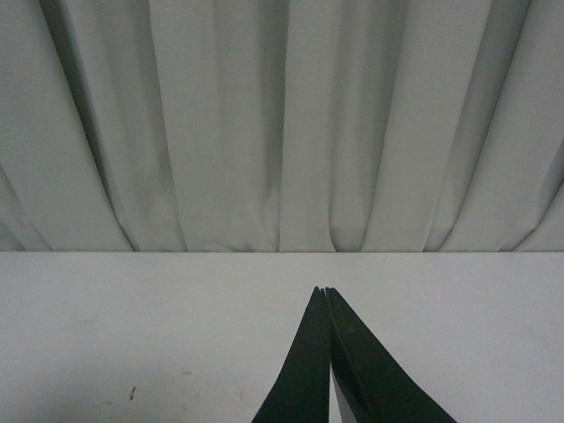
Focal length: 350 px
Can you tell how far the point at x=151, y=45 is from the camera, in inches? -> 14.8 inches
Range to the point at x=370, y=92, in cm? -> 40.4 centimetres
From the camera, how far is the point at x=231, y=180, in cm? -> 45.8 centimetres
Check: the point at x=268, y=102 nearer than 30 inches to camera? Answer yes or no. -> yes
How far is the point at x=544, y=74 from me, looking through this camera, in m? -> 0.369 metres
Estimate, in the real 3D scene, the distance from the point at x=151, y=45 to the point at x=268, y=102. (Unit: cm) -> 14.0 centimetres
